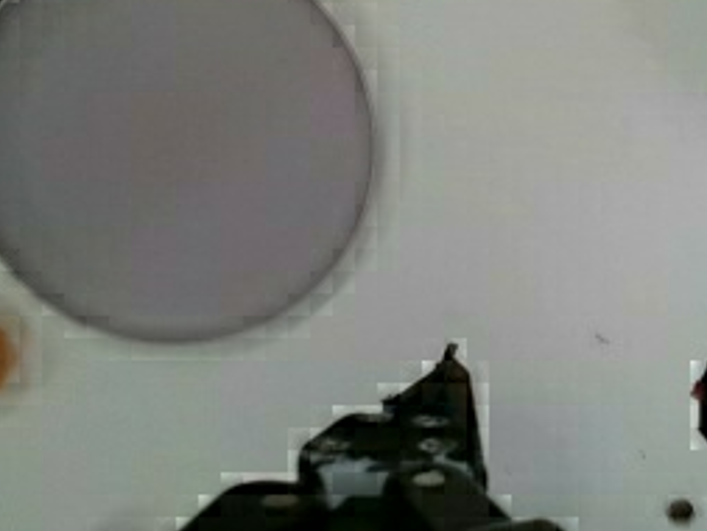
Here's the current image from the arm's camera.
Point to a round grey-lilac plate, then give the depth in centimetres. Answer: x=169, y=129, 51.0cm
Is the spot at pixel x=210, y=185 nearer than 20cm to the camera or not? True or false? Answer: False.
Tell me the distance between the camera and the spot at pixel x=314, y=37. Answer: 50.5cm.
